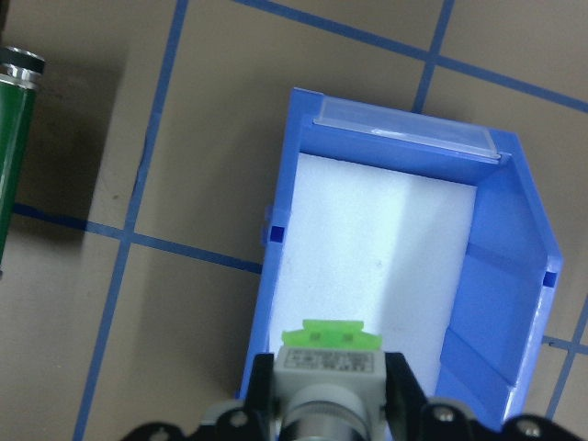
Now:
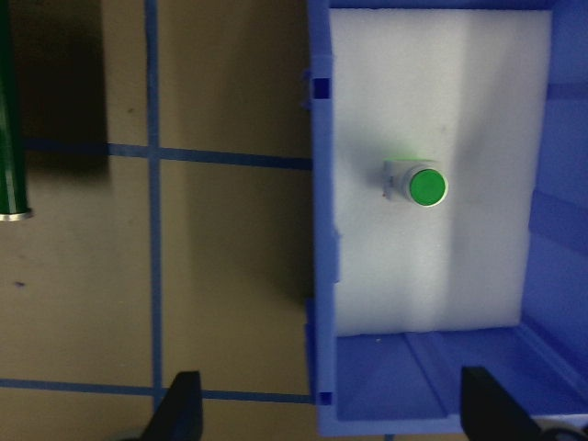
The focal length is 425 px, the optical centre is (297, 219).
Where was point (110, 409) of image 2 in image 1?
out of view
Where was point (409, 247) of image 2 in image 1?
hidden
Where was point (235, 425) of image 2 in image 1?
out of view
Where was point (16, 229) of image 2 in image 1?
out of view
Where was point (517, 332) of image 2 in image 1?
out of view
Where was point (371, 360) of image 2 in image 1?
out of view
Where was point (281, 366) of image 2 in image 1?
out of view
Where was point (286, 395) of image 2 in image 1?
out of view
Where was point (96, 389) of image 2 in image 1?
out of view
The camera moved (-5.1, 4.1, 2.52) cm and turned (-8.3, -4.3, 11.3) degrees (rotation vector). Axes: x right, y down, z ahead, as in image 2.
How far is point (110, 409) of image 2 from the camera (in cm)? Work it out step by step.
In image 1: out of view, so can't triangulate
Depth by eye ≈ 45.4 cm
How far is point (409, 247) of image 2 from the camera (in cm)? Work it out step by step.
In image 1: hidden, so can't triangulate
Depth by eye ≈ 41.2 cm
